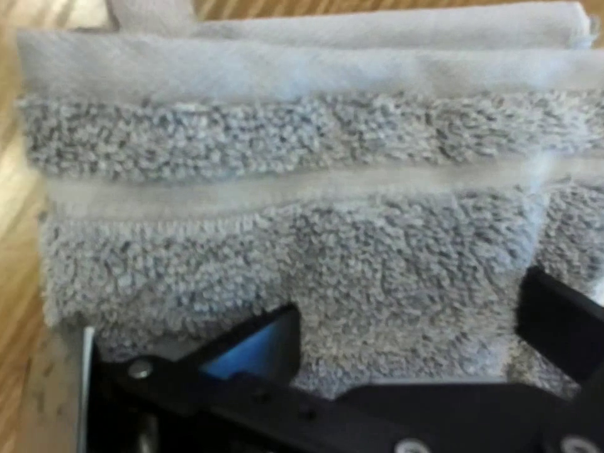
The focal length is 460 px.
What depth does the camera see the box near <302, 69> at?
No box in view.

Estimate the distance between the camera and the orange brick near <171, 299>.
Not in frame.

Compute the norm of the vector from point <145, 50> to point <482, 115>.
0.089 m.

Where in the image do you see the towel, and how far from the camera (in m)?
<346, 245>, 0.129 m

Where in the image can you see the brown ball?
Can't see any brown ball.

